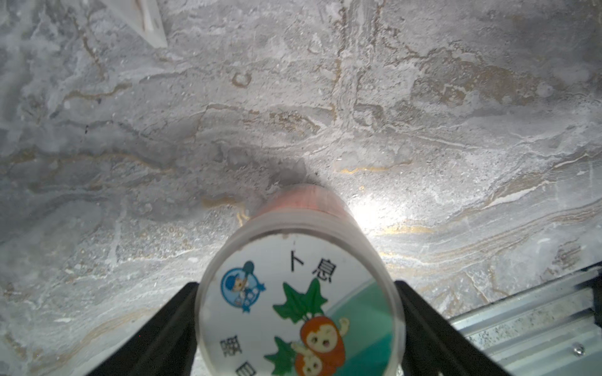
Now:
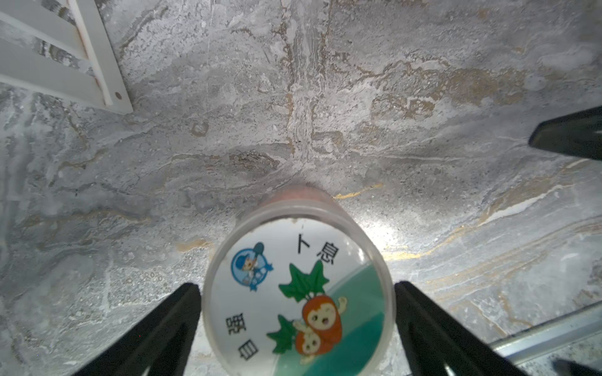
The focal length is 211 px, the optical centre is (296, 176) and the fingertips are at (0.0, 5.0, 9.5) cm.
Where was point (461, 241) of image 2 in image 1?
[467, 220]
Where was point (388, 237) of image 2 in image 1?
[409, 212]
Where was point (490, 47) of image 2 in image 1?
[517, 51]
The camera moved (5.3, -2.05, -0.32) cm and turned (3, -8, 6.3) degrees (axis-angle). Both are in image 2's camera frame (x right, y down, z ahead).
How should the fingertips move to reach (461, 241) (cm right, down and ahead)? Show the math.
In image 1: (467, 220)
Lens distortion: small
Corrected for the turn = (467, 220) rotated by (-3, 8, -6.3) degrees = (530, 215)
Parallax in x = 530 - 461 = 69 px
Pixels from centre = 530 - 296 = 234 px
Depth = (focal length · move right - pixels from centre · move ahead) / parallax = (211 · 5.3 - 234 · (-0.32)) / 69 = (1118.3 - (-74.88)) / 69 = 1193.18 / 69 = 17.3 cm
Right of the camera ≈ 13.6 cm
Down from the camera ≈ 5.0 cm
Offset = (right, down, depth) - fingertips = (13.6, 5.0, 17.3) - (0.0, 5.0, 9.5) = (13.6, 0.0, 7.8) cm
Between the fingers? no
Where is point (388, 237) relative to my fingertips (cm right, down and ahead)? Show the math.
In image 1: (409, 212)
Lens distortion: small
Corrected for the turn = (409, 212) rotated by (-3, 8, -6.3) degrees = (456, 212)
Parallax in x = 456 - 388 = 68 px
Pixels from centre = 456 - 296 = 160 px
Depth = (focal length · move right - pixels from centre · move ahead) / parallax = (211 · 5.3 - 160 · (-0.32)) / 68 = (1118.3 - (-51.2)) / 68 = 1169.5 / 68 = 17.2 cm
Right of the camera ≈ 7.6 cm
Down from the camera ≈ 4.7 cm
Offset = (right, down, depth) - fingertips = (7.6, 4.7, 17.2) - (0.0, 5.0, 9.5) = (7.6, -0.3, 7.7) cm
Between the fingers? no
